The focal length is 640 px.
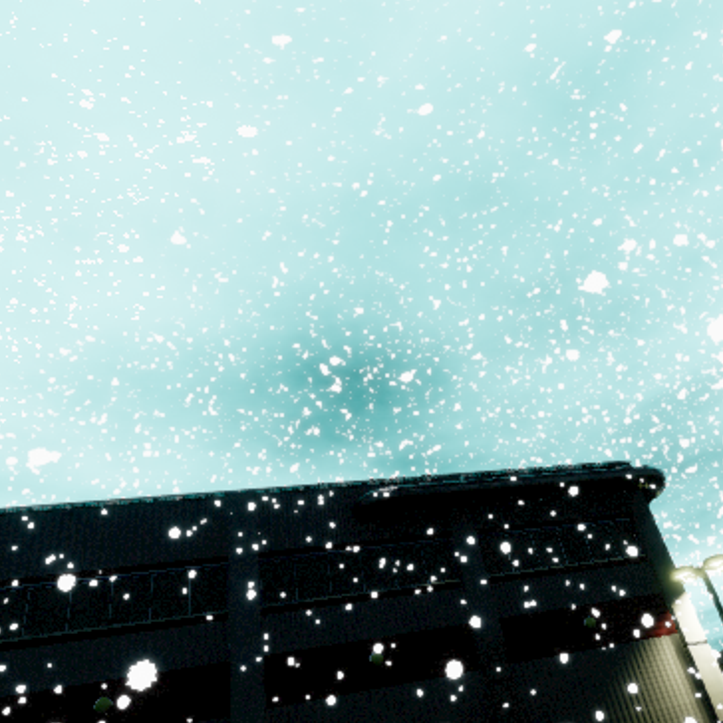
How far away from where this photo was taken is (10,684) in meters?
19.3

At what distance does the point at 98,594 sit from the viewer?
2116 cm

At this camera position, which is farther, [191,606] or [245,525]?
[245,525]

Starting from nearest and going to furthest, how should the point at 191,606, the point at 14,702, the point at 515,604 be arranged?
1. the point at 14,702
2. the point at 191,606
3. the point at 515,604

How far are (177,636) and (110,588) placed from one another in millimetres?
2698

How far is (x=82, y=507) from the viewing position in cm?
2260

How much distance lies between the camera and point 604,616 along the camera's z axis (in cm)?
2300

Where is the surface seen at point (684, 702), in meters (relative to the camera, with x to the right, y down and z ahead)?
(11.38, 11.99, 21.58)

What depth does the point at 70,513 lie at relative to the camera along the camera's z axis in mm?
22420

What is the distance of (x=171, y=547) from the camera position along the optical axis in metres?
22.2

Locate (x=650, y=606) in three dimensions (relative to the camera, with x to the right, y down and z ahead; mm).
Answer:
(11096, 9419, 23488)

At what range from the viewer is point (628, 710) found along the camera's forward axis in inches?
833

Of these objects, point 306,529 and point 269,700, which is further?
point 306,529

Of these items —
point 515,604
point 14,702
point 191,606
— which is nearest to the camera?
point 14,702

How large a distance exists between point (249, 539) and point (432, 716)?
820 centimetres

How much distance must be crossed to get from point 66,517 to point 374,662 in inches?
440

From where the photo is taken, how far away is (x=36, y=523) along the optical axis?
869 inches

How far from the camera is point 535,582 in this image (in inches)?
920

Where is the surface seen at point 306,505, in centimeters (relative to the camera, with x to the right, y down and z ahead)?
(-185, 534, 2384)

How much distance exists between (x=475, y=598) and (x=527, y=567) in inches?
106

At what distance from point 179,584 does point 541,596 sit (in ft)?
41.4

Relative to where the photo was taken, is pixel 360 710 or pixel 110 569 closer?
pixel 360 710

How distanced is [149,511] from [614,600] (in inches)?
677
